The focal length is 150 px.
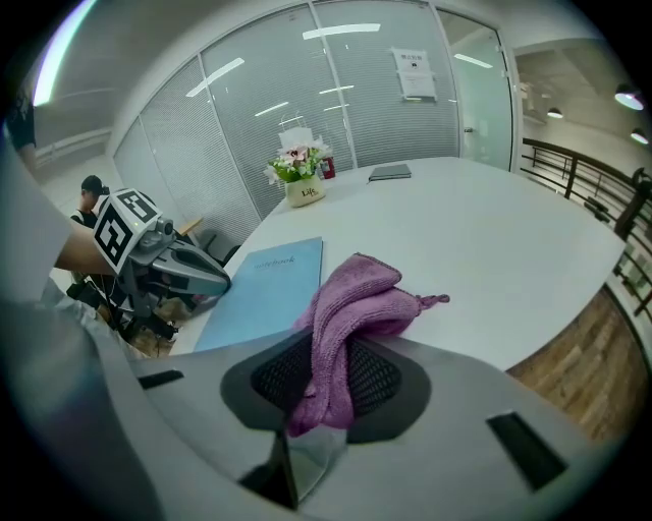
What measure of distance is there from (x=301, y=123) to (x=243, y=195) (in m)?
0.92

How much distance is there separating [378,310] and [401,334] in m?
0.04

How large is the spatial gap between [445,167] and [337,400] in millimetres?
859

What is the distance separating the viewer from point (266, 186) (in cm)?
144.2

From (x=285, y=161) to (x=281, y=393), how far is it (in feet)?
1.48

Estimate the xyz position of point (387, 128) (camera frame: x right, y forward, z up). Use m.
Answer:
(0.541, 1.095, 1.147)

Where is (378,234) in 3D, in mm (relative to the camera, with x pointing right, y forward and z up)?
(81, 235, 35)

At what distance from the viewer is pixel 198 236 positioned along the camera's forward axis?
69.83 inches

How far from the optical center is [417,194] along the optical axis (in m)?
0.34

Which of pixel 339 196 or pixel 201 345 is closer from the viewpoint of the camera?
pixel 201 345

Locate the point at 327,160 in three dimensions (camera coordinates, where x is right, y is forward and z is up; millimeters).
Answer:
(2, 722, 499)

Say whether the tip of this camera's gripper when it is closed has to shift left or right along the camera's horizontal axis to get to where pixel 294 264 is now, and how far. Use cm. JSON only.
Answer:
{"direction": "left", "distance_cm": 3.8}

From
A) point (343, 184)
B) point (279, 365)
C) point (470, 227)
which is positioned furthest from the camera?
point (343, 184)

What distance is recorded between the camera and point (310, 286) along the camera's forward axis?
0.17 m

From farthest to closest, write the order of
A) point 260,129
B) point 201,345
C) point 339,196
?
point 260,129
point 339,196
point 201,345

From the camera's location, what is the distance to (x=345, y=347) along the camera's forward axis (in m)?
0.09

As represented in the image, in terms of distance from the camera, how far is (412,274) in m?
0.16

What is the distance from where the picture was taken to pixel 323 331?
0.310 ft

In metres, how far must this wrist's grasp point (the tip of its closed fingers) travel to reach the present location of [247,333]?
0.09

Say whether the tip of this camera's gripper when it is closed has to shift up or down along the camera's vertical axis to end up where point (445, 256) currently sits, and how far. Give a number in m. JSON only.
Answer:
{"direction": "up", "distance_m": 0.053}

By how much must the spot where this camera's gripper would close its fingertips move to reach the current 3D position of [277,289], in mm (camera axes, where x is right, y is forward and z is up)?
(-53, 74, 13)

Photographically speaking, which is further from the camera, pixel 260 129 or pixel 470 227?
pixel 260 129

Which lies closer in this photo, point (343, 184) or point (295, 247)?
point (295, 247)

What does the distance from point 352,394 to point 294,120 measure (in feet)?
5.44

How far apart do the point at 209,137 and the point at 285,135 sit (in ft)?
4.18

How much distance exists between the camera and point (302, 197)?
455 millimetres

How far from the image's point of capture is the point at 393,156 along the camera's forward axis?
1.23 meters
